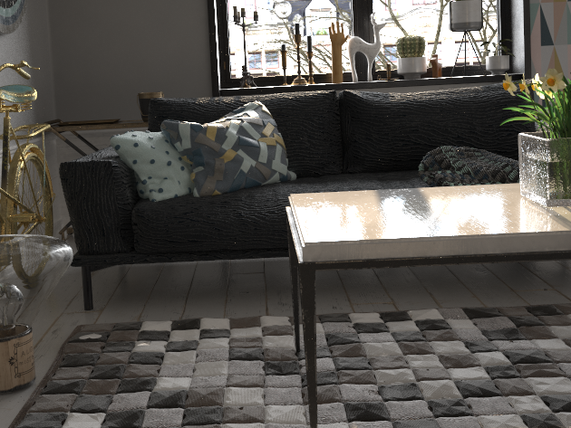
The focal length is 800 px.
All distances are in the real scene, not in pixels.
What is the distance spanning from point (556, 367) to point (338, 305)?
0.91 metres

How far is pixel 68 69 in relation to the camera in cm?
456

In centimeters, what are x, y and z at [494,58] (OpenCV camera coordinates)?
(119, -89, 461)

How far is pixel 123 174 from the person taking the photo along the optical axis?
10.2 feet

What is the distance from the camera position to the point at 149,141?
321 centimetres

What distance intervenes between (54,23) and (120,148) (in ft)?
5.71

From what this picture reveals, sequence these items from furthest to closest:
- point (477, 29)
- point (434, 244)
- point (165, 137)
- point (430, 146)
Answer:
point (477, 29) > point (430, 146) > point (165, 137) > point (434, 244)

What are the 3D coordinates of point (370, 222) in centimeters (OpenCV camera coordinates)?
(20, 2, 198)

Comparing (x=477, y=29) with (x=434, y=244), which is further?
(x=477, y=29)

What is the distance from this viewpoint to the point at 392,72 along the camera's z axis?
4.83 meters

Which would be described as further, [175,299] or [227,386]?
[175,299]

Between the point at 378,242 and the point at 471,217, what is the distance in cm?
32

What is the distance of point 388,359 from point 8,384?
3.63ft

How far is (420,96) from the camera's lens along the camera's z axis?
364 cm

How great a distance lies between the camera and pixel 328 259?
1.78m

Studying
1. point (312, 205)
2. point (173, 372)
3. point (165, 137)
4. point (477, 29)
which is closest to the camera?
point (312, 205)

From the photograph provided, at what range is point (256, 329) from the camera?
9.02ft

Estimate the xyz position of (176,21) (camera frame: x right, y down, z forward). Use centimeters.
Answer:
(-63, -112, 454)

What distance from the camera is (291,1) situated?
34547mm

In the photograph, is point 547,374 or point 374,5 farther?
point 374,5

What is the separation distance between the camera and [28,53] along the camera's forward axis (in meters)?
4.11

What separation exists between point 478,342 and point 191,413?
3.17ft

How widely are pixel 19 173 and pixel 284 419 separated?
172 centimetres
